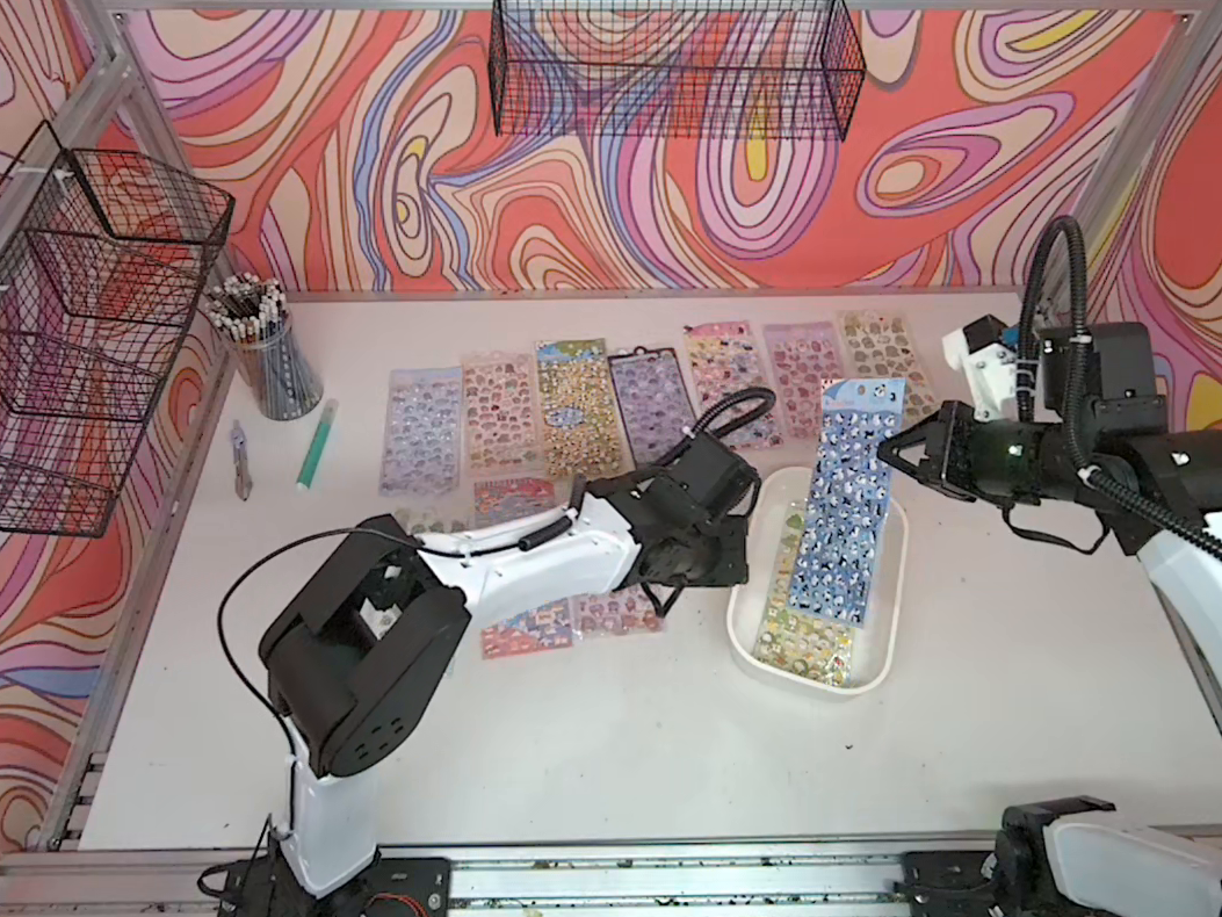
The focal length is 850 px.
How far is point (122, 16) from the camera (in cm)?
92.0
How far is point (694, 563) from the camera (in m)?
0.76
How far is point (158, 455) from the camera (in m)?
1.06
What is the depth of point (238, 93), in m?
1.01
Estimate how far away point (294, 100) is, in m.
1.03
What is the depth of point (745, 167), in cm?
111.7
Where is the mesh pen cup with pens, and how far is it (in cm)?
(252, 315), 96.1 cm
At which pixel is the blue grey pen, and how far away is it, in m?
(238, 439), 1.054 m
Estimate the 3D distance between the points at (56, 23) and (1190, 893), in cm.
118.8
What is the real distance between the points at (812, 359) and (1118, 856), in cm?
67.2
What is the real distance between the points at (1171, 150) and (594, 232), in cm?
71.5
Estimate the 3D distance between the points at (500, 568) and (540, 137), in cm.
68.8
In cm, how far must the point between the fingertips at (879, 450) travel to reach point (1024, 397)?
13.0
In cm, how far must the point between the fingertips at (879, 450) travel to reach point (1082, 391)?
20.8
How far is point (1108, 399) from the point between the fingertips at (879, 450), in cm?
21.7
